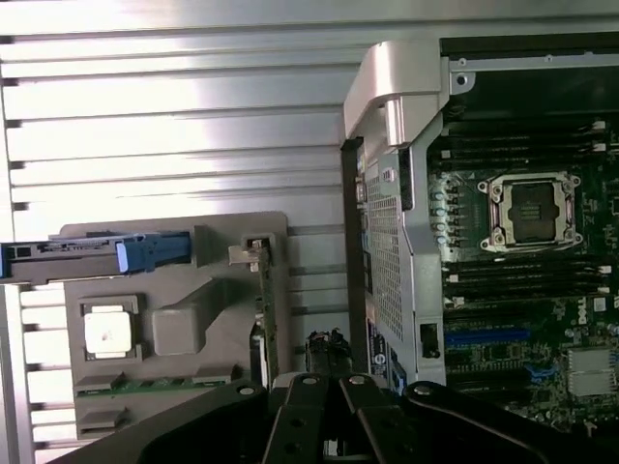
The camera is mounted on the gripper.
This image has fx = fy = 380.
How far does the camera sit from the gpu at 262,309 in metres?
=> 0.300
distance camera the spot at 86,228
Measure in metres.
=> 0.364
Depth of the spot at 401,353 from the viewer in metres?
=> 0.243
